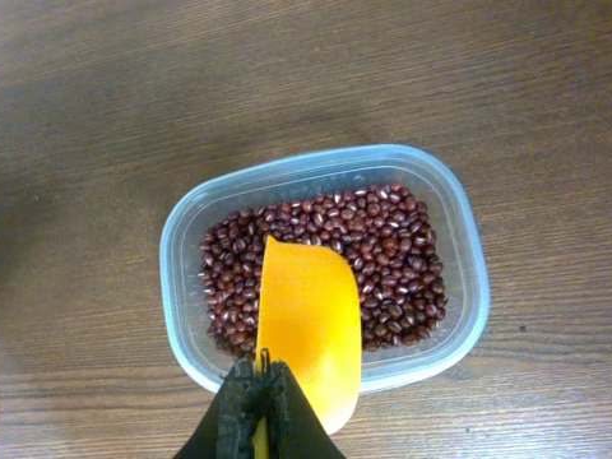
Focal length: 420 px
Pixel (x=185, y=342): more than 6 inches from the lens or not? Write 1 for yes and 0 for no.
1
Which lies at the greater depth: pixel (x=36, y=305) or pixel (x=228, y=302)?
pixel (x=36, y=305)
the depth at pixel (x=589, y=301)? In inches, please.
10.5
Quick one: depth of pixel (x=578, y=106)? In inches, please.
11.3
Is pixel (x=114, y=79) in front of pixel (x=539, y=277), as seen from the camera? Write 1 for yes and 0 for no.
0
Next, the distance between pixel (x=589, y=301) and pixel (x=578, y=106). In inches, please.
5.0
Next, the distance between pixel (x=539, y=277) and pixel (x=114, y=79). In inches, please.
13.4
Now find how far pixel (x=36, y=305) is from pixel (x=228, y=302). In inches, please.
6.7
